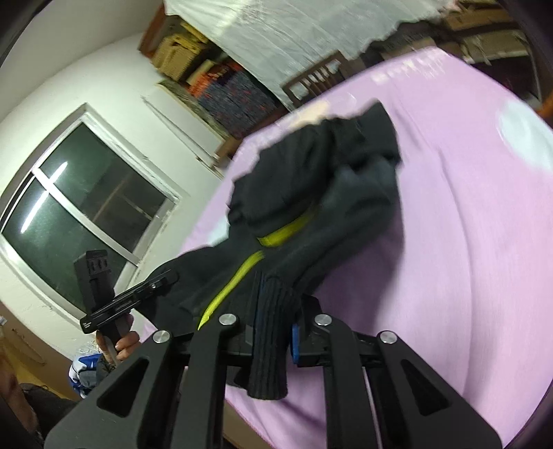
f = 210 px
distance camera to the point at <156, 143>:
48.9 in
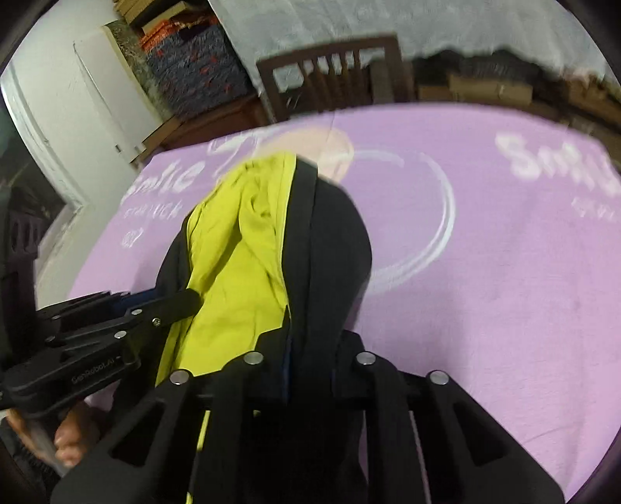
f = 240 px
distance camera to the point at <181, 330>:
5.0 in
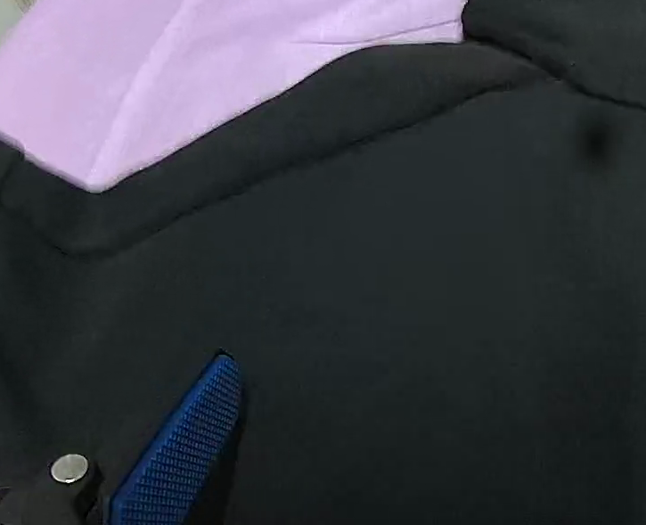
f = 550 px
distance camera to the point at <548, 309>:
4.4 in
